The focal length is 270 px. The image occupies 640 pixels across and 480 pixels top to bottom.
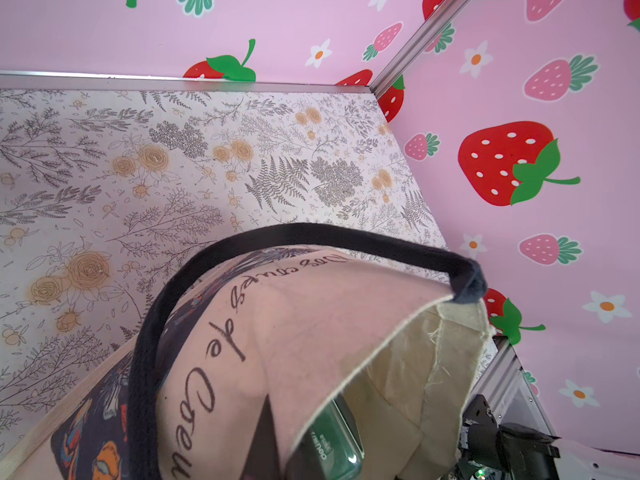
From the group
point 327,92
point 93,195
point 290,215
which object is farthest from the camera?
point 327,92

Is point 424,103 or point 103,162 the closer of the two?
point 103,162

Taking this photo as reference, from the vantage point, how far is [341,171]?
1.903 ft

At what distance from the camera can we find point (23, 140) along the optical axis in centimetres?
27.9

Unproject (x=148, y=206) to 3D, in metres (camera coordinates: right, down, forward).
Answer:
(-0.233, -0.043, 0.338)

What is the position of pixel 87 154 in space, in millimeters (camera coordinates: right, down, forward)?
(-300, -104, 314)

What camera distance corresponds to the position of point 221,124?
44.5 centimetres

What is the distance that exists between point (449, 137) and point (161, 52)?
0.65m

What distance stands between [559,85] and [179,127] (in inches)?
27.44

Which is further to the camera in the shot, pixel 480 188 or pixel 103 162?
pixel 480 188

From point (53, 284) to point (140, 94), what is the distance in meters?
0.28

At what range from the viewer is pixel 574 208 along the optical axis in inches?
24.12

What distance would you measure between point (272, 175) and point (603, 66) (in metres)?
0.60

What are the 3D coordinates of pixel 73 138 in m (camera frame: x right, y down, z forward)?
(-0.316, -0.122, 0.310)

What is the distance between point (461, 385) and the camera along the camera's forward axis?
0.20 m

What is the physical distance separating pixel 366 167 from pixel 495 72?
0.32 metres

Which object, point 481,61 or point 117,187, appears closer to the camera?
point 117,187

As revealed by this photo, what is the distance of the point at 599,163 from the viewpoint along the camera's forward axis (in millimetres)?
576

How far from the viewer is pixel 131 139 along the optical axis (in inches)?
13.83

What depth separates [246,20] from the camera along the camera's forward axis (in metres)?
0.41

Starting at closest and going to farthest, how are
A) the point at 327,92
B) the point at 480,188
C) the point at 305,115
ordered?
the point at 305,115 → the point at 327,92 → the point at 480,188

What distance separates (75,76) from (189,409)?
463 millimetres

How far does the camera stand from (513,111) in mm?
633
